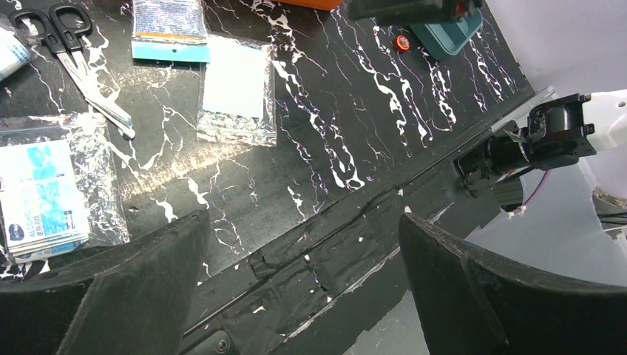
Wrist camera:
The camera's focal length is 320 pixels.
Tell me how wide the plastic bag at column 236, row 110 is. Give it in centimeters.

8.3 cm.

